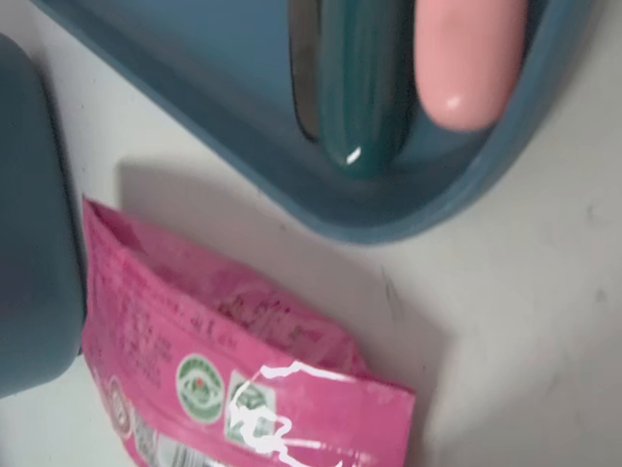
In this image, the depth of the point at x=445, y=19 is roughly 0.063 metres.
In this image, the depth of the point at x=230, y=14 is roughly 0.121 metres.
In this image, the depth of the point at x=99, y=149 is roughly 0.190 metres.
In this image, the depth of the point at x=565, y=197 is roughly 0.069 metres.
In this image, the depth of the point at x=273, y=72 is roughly 0.112 metres.
